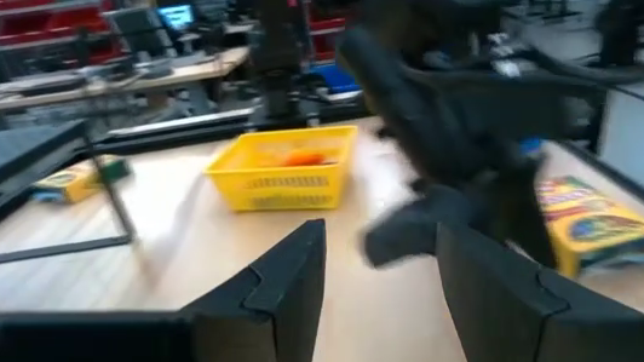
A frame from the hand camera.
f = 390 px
The z-distance from the camera to the spot at pixel (575, 9) is 445.1 cm.
Seen from the camera, the spot at pixel (109, 63) lies at a depth of 203.6 cm.
Out of the spot at pixel (523, 319) and the spot at pixel (459, 154), the one further from the camera is the spot at pixel (459, 154).
Seen from the camera, the spot at pixel (203, 75) lies at a depth of 185.9 cm.
Weighing the spot at pixel (345, 350) against the spot at pixel (11, 224) for camera distance, the nearer is the spot at pixel (345, 350).
The spot at pixel (523, 319) lies at a distance from the spot at pixel (345, 350) of about 21.9 cm.
